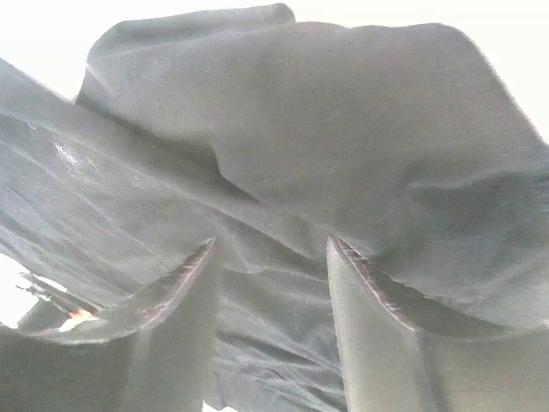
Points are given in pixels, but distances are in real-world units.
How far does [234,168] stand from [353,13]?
9.7cm

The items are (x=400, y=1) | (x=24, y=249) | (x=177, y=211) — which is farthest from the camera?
(x=24, y=249)

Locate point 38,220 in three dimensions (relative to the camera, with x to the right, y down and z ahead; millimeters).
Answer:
(-252, 15, 414)

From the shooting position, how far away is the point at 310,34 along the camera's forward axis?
0.434 feet

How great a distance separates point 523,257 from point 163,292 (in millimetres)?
136

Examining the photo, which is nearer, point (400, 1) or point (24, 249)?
point (400, 1)

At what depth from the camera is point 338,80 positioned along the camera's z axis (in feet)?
0.463

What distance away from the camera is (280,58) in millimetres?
144

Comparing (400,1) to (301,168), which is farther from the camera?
(301,168)

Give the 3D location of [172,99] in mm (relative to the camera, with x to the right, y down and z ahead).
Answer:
(-48, -50, 184)

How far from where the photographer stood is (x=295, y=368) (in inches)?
12.52

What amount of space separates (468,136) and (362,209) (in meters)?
0.056

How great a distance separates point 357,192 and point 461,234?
0.151 ft

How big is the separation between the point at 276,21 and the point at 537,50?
0.259 feet

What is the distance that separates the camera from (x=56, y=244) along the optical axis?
0.436 metres

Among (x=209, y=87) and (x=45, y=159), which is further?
(x=45, y=159)

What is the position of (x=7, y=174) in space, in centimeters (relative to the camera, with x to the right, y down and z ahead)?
(-26.0, -3.1, 37.7)

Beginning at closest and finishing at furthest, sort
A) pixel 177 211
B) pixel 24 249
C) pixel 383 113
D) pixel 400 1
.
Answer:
1. pixel 400 1
2. pixel 383 113
3. pixel 177 211
4. pixel 24 249

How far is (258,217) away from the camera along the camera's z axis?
207 mm

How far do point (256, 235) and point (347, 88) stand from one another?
0.106 meters

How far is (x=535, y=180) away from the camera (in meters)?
0.129

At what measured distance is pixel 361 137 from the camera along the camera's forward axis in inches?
6.01

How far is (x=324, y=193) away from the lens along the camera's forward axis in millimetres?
178
